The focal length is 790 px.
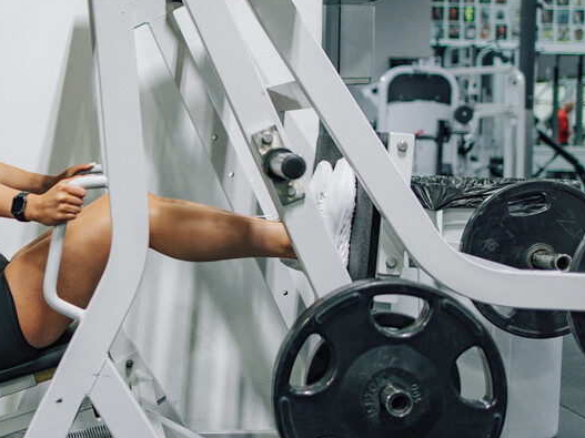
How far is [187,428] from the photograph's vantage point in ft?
6.83

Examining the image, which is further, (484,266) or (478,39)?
(478,39)

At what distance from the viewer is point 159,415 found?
1.90m

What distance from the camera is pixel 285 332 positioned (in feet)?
7.37

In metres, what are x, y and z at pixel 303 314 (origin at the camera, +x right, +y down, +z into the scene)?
(0.02, 0.17, 1.39)

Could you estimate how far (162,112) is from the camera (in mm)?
2214

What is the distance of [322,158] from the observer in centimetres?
209

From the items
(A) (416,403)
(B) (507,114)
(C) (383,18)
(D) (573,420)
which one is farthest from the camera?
(C) (383,18)

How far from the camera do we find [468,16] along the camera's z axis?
11.4 meters

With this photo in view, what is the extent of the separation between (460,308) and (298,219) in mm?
317

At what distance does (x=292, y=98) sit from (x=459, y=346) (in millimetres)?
696

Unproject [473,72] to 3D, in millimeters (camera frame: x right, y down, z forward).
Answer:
(1504, -1234, 6945)

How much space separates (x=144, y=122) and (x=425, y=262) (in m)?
1.02

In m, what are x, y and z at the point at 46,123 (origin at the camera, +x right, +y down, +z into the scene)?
(-0.69, -0.27, 2.15)

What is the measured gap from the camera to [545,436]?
2.46 metres

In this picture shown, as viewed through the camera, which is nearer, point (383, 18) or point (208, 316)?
point (208, 316)

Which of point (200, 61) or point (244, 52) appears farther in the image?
point (200, 61)

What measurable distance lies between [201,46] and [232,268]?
0.63 metres

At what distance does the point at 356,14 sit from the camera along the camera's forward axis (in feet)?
8.42

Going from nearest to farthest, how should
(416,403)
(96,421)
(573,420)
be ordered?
(416,403), (96,421), (573,420)

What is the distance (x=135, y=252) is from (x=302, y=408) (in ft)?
1.31

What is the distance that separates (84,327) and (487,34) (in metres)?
10.9

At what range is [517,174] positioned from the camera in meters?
6.75
